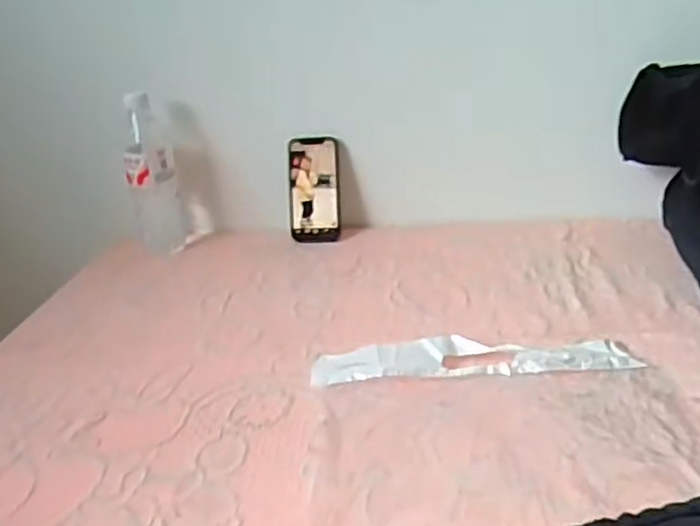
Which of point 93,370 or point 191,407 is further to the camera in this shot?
point 93,370

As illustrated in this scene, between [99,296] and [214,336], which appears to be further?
[99,296]

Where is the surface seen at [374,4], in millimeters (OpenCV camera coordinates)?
(37, -385, 1008)

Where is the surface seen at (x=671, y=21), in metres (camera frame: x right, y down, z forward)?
(0.456, -0.343, 0.961)

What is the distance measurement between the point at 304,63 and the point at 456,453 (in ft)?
2.192

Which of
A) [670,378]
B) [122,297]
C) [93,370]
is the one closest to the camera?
[670,378]

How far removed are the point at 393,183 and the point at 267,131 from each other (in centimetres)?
21.8

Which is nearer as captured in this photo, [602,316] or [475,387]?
[475,387]

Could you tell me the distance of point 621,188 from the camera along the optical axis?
1.051 meters

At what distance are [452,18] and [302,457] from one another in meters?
0.744

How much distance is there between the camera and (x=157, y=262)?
964mm

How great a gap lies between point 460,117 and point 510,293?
0.403m

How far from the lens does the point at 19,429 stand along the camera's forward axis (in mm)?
601

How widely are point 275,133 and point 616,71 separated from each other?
0.518 m

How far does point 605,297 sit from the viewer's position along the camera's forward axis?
2.432ft

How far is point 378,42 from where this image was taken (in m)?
1.029

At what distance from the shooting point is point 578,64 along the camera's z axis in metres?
1.030

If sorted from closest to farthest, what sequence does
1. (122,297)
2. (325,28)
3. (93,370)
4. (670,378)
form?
(670,378) → (93,370) → (122,297) → (325,28)

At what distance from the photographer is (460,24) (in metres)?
1.038

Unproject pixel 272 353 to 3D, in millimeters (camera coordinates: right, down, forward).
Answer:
(-80, 93, 699)

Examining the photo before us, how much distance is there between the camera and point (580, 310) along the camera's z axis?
723mm

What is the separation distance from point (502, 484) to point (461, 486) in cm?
3.0

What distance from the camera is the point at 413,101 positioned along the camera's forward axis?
1.064 meters
